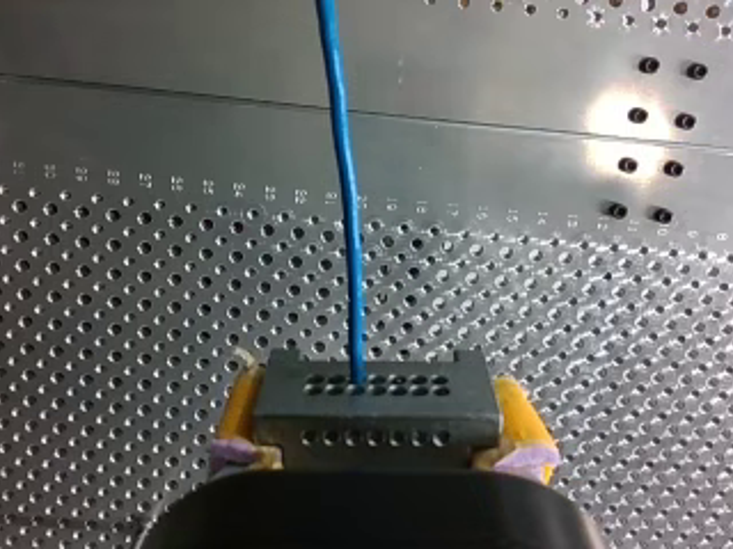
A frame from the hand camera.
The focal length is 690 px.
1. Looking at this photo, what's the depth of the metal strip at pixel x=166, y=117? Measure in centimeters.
43.4
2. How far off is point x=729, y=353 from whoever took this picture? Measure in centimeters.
48.3
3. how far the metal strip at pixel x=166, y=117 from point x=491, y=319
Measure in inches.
9.9
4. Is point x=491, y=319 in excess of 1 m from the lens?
No.
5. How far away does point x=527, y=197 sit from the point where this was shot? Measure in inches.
17.7
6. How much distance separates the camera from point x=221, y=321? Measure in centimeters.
47.3
